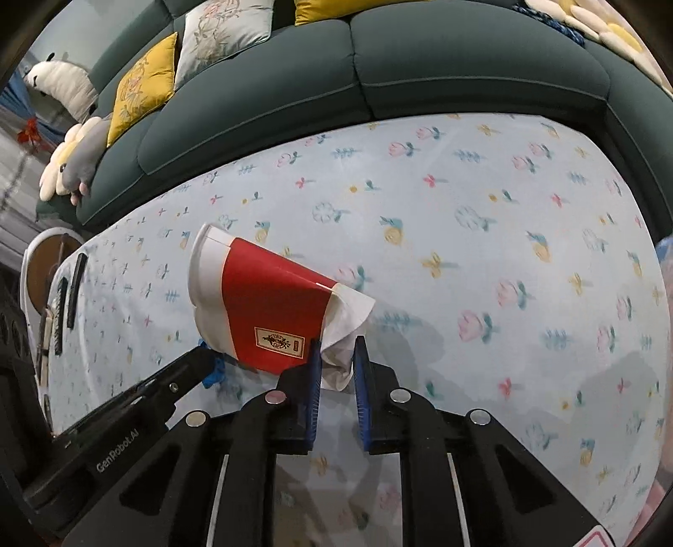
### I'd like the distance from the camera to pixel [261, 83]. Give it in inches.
Estimated at 17.6 inches.

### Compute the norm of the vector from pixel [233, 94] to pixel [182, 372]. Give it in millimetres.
Roughly 634 millimetres in a straight line.

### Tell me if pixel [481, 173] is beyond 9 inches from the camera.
no

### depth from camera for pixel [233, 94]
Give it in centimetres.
Roughly 46.8 centimetres.

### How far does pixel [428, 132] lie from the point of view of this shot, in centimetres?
That's 17.8 centimetres.

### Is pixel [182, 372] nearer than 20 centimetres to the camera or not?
yes

